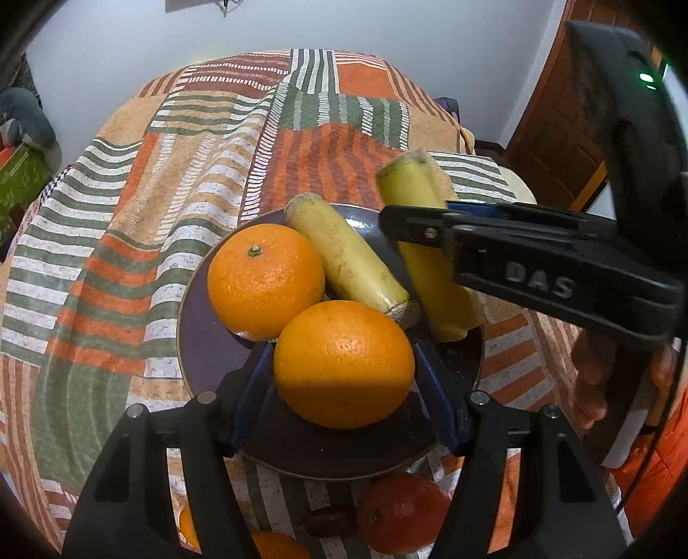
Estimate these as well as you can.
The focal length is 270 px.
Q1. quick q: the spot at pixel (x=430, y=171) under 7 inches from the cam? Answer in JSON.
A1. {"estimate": true}

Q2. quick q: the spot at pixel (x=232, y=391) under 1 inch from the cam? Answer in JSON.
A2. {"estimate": false}

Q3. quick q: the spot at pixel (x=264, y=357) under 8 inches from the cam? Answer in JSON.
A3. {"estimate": true}

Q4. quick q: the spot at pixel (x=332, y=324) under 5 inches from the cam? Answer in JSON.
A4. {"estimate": true}

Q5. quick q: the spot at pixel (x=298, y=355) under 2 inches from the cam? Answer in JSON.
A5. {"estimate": false}

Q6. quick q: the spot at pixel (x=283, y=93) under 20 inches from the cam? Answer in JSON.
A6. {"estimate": true}

